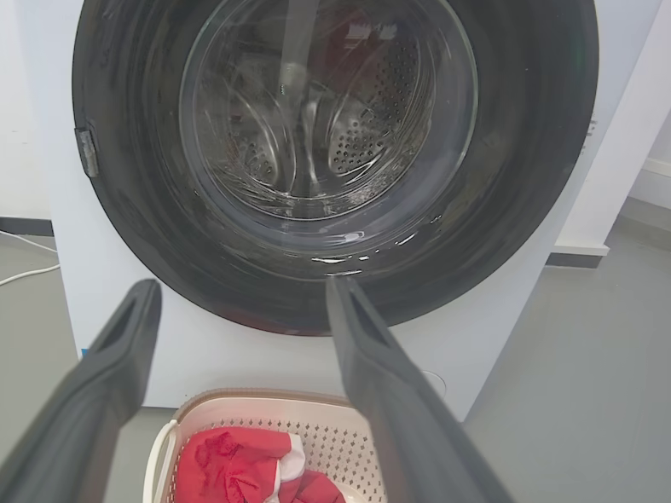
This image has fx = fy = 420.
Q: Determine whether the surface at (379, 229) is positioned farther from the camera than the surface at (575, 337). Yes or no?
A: No.
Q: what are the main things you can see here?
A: a washing machine, a basket, red cloth, gripper fingers
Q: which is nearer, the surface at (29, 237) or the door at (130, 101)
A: The door at (130, 101).
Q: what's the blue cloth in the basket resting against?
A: the cloth in the basket is red and white, not blue
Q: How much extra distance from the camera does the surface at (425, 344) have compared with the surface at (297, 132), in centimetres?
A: 12.6 cm.
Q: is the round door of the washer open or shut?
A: shut
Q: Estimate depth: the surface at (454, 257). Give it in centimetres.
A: 49.6 cm.
